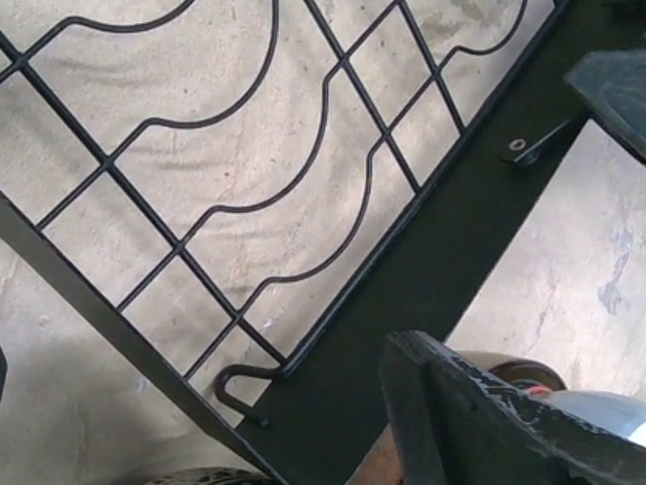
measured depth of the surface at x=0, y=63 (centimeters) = 18.1
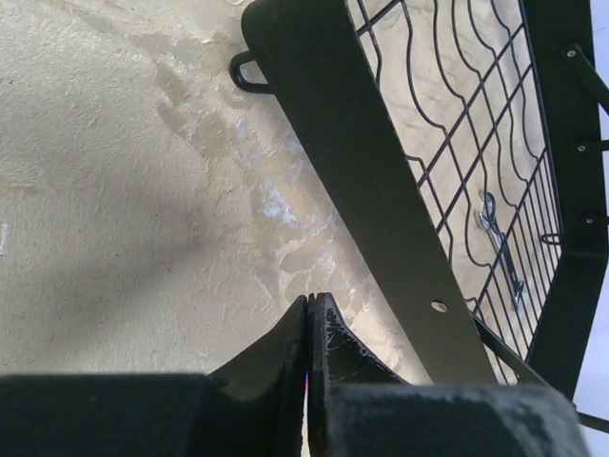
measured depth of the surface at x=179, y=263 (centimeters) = 16.3
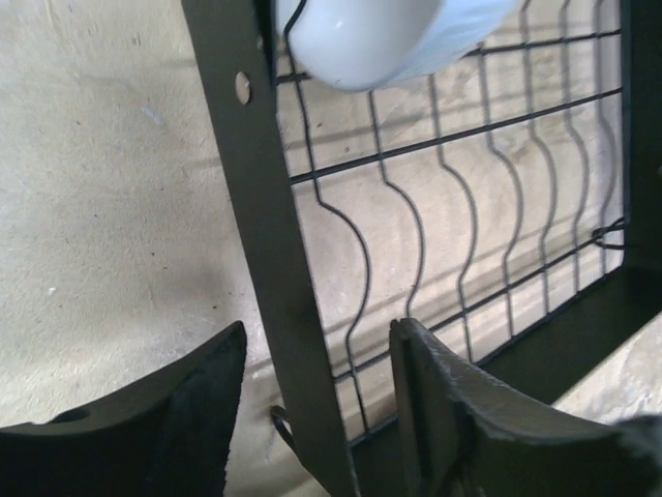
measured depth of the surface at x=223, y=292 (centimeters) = 19.0
